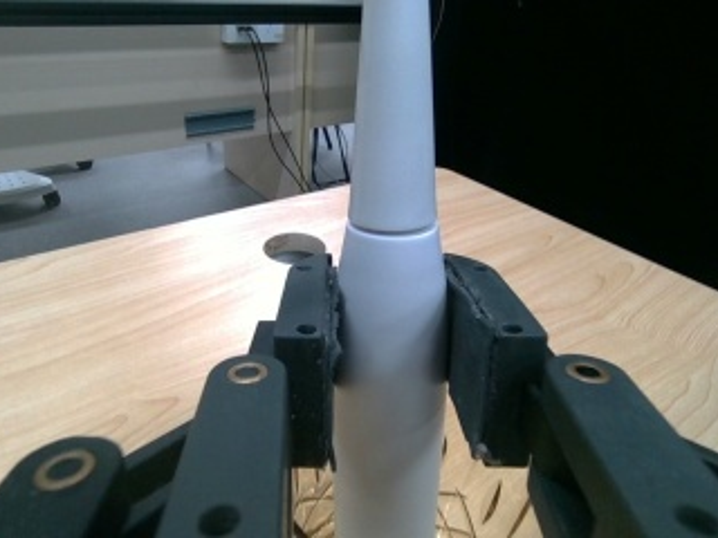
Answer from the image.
- depth at the spot at pixel (x=77, y=227): 1.45 m
- farther from lens, the spot at pixel (x=245, y=93) or the white electric toothbrush near (x=391, y=326): The spot at pixel (x=245, y=93)
- closer to viewer the spot at pixel (x=299, y=36) vs the spot at pixel (x=229, y=173): The spot at pixel (x=299, y=36)
- estimated 3D distance, the spot at pixel (x=185, y=169) to the white electric toothbrush near (x=391, y=326): 1.97 m
